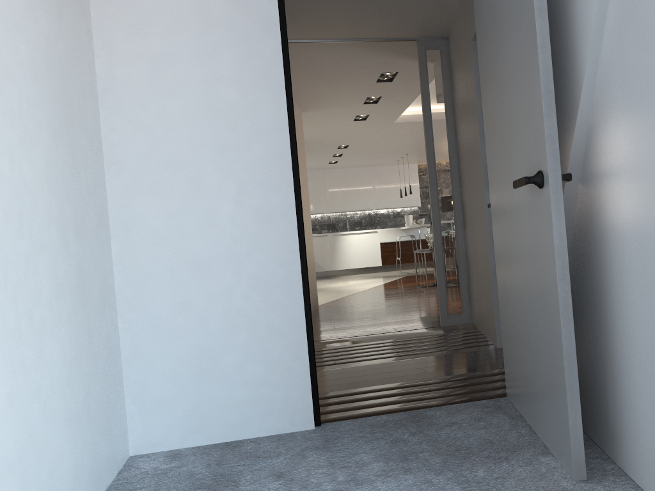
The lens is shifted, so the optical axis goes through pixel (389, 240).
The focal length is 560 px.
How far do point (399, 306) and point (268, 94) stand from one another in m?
4.33

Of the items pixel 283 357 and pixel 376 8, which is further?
pixel 376 8

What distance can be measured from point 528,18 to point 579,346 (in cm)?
121

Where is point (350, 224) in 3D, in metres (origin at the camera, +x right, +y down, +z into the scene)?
(-0.94, -0.38, 13.55)

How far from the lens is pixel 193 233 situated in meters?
2.39

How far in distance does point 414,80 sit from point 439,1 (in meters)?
2.05

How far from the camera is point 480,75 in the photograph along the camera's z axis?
8.78 feet

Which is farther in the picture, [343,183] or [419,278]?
[343,183]

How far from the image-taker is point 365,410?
2693mm

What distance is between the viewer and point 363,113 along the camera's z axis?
7.59 metres

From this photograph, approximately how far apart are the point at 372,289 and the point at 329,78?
3.99 meters

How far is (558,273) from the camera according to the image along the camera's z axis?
69.5 inches

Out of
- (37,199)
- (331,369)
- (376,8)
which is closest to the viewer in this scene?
(37,199)

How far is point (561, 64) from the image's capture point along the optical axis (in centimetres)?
193

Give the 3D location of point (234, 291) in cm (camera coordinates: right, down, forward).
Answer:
(-67, 22, 242)

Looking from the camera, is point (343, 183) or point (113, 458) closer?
point (113, 458)

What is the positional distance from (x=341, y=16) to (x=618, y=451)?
3.56 m

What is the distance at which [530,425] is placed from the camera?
2281 mm

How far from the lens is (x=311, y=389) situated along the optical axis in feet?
8.15

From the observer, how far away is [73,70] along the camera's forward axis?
6.76 ft

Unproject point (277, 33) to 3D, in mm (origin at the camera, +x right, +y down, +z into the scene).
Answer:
(-491, -906, 2470)

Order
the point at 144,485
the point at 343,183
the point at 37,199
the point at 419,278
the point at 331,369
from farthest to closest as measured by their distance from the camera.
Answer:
the point at 343,183
the point at 419,278
the point at 331,369
the point at 144,485
the point at 37,199

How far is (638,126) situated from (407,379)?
6.86 feet
